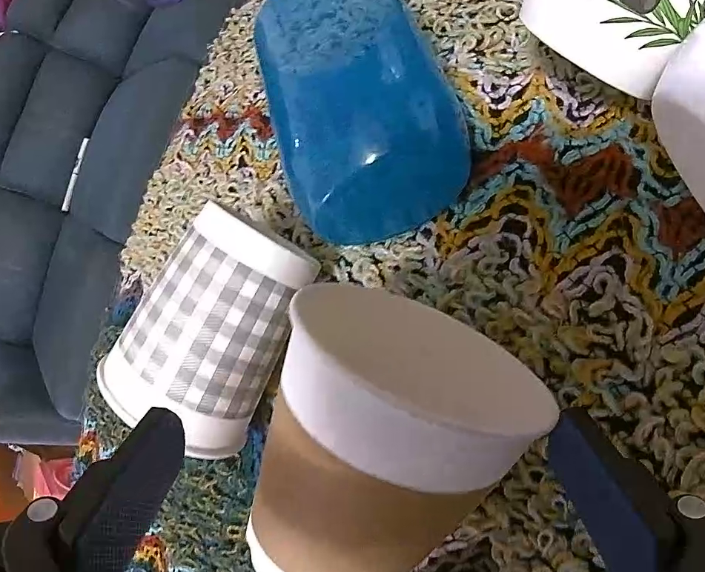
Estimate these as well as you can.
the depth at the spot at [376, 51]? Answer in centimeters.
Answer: The camera is 13.4 cm from the spot at [376, 51].
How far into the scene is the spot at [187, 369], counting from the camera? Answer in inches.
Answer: The spot at [187, 369] sits about 5.7 in away.
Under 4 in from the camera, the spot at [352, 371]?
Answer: yes
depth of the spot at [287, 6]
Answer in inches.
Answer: Somewhere near 5.7 in.
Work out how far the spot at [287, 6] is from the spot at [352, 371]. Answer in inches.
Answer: Around 5.4 in, point to point.
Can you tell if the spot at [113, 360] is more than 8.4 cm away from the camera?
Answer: yes
